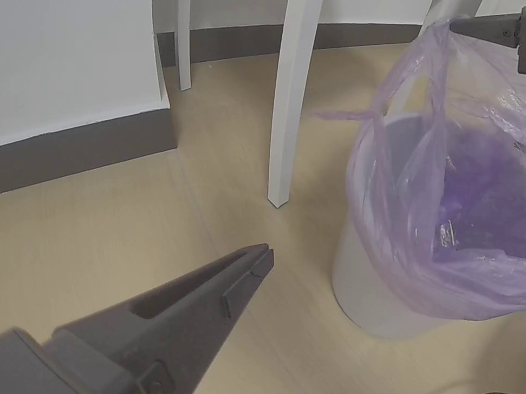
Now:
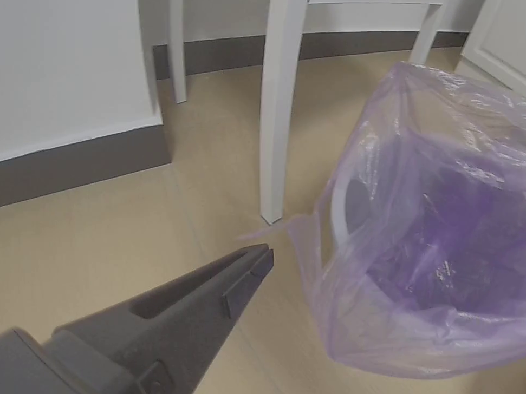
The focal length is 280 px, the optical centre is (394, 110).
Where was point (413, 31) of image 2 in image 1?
[416, 24]
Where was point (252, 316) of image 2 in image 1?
[260, 299]
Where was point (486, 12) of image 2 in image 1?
[487, 6]
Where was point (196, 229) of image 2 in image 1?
[203, 213]
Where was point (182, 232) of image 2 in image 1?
[189, 216]
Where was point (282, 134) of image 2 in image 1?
[295, 115]
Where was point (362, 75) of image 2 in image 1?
[365, 66]
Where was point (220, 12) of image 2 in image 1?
[225, 0]
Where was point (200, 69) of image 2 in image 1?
[204, 57]
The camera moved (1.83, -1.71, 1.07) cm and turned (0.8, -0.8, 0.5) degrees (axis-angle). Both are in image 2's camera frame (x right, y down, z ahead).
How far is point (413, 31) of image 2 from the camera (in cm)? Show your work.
Same point in image 1: (416, 24)
Lens distortion: small
Without the rotation = (416, 24) rotated by (-0.8, 0.8, -0.5) degrees = (419, 28)
Disparity in x = 419 − 413 = 6 px, too small to triangulate
Depth by eye ≈ 118.6 cm
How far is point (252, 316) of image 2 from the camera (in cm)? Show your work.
Same point in image 1: (260, 299)
Lens distortion: too large to triangulate
Depth by eye ≈ 29.3 cm
